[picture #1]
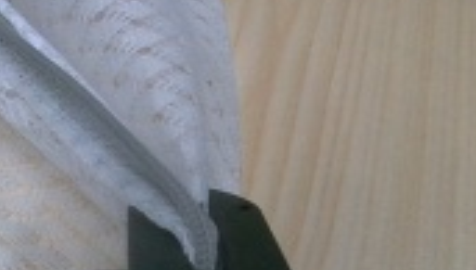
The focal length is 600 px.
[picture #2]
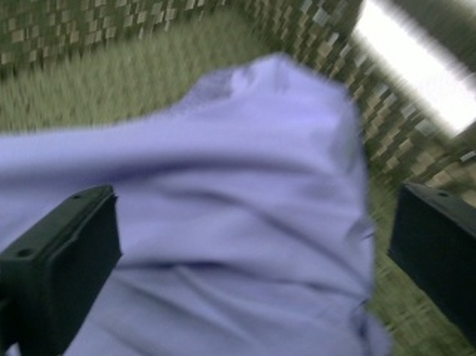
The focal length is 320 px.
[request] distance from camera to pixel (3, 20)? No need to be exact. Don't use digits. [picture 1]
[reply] one hundred thirty-one millimetres
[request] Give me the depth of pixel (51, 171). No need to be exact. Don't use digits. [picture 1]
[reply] one hundred fourteen millimetres
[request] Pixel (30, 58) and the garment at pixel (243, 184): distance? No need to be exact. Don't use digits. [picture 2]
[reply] two hundred thirteen millimetres
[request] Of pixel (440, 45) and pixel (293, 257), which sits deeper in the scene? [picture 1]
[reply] pixel (440, 45)
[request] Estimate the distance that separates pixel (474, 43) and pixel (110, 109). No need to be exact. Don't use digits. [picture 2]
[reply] two hundred ten millimetres
